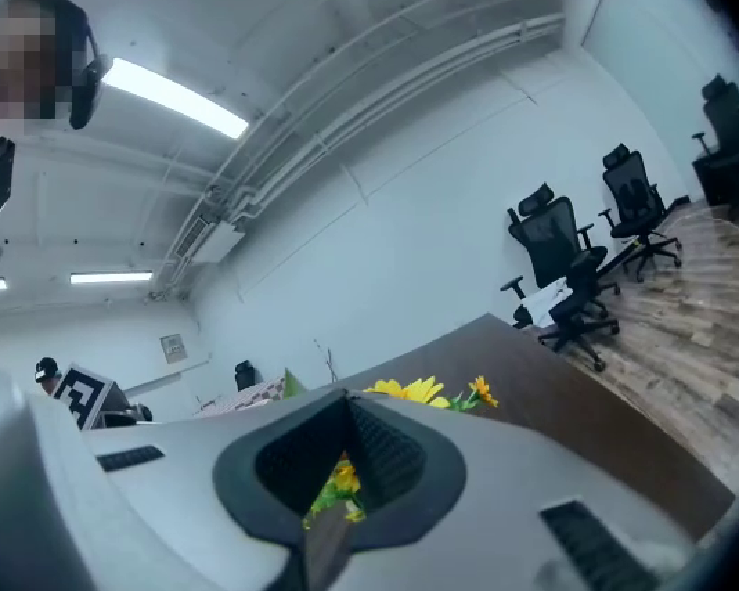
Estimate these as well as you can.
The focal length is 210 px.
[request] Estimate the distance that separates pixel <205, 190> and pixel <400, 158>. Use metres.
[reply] ~2.15 m.
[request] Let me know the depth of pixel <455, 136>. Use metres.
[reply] ~1.85 m.
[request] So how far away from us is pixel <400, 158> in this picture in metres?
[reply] ~2.07 m.
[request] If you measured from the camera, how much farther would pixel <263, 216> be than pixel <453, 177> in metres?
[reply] ~0.79 m.
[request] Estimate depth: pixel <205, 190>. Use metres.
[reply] ~1.64 m.
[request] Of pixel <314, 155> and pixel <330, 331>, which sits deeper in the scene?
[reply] Pixel <330, 331>.
